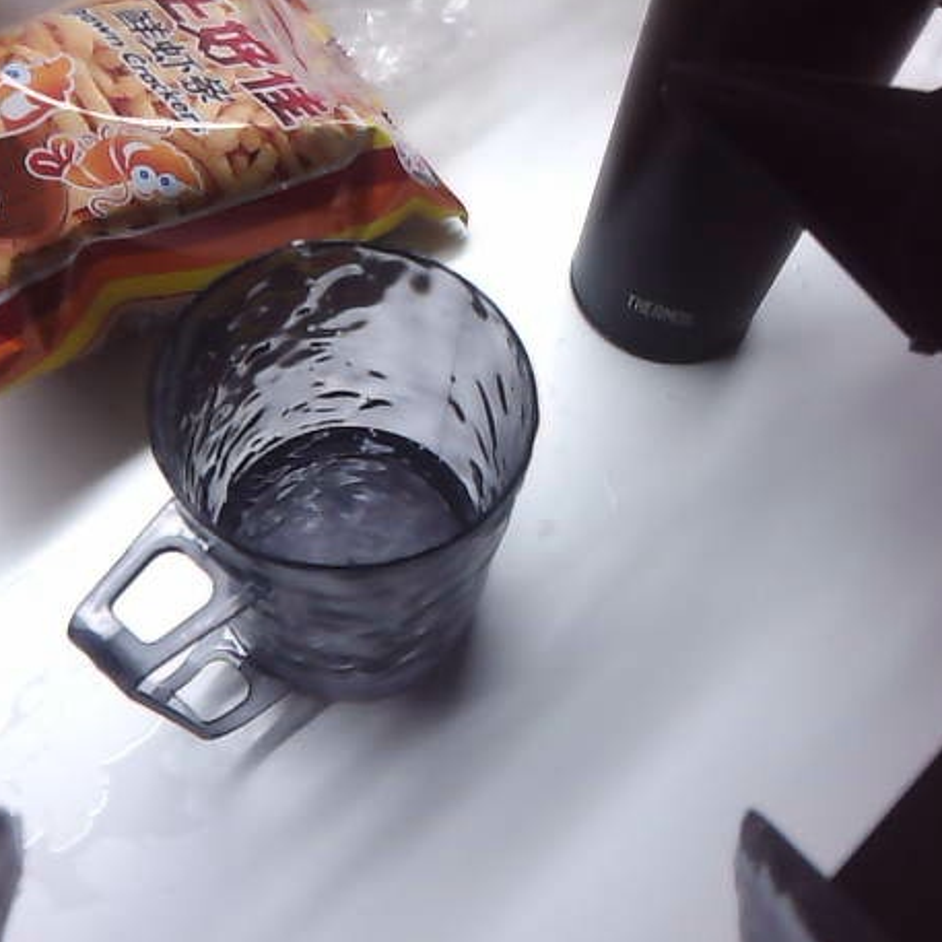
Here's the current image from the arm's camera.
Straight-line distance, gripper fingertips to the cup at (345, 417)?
Looks like 165 mm.

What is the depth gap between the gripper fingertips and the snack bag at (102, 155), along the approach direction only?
That'd be 190 mm.

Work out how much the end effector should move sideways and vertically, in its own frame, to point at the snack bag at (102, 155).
The gripper should go 85 mm left and 33 mm up.

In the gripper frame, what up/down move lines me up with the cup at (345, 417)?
In the end effector's frame, the vertical correction needed to align with the cup at (345, 417) is 29 mm down.

